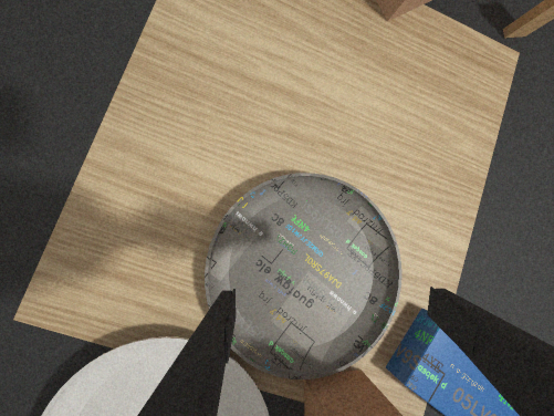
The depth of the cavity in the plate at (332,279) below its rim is 1.4 cm.
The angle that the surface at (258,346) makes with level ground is 28 deg.
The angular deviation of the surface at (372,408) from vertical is 0 deg.
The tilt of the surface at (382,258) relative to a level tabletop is 27 deg.
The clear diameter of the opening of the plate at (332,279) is 15.9 cm.
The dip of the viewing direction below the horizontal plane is 79 deg.
